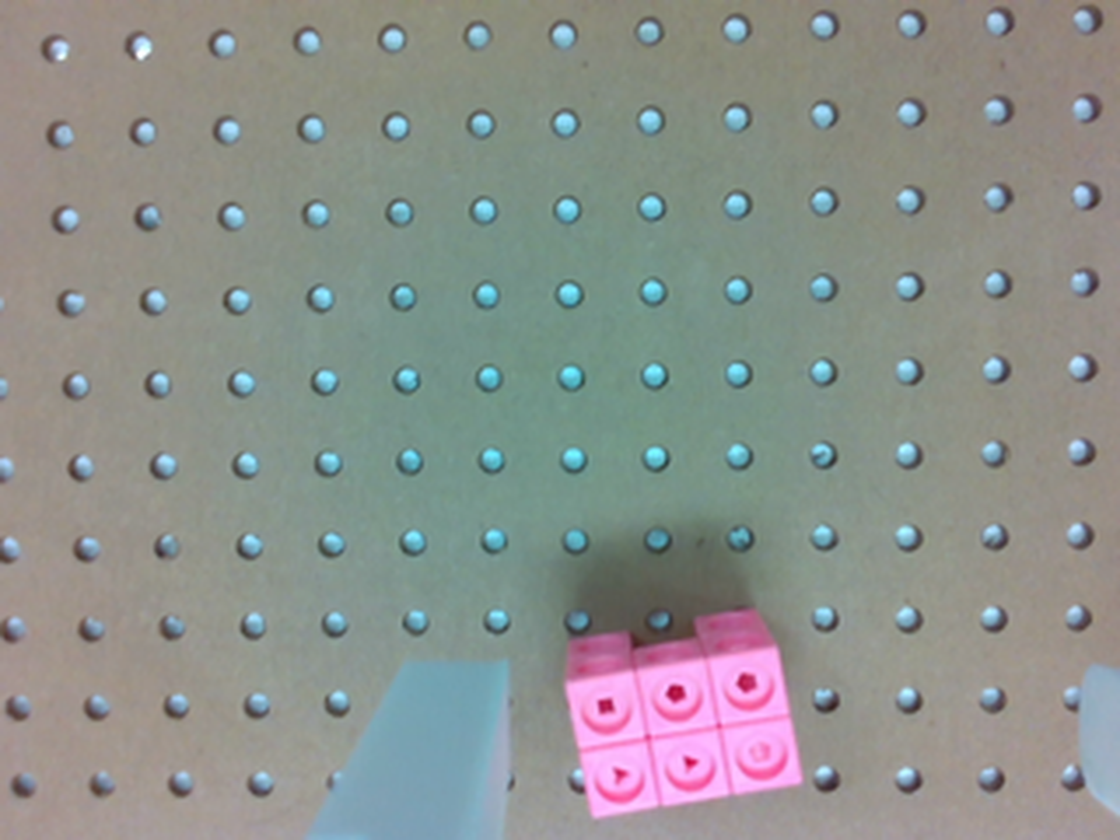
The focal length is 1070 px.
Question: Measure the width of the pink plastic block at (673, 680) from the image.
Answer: 0.018 meters

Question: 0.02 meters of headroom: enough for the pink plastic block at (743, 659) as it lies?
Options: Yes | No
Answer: No

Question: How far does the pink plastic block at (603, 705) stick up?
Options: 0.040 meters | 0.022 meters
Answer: 0.040 meters

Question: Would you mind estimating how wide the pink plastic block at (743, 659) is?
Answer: 0.018 meters

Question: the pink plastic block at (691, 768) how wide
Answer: 0.018 meters

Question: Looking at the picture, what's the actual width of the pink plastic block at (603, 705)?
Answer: 0.018 meters

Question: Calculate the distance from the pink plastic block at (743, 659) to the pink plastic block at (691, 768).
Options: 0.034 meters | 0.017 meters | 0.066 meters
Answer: 0.034 meters

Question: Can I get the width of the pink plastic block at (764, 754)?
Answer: 0.019 meters

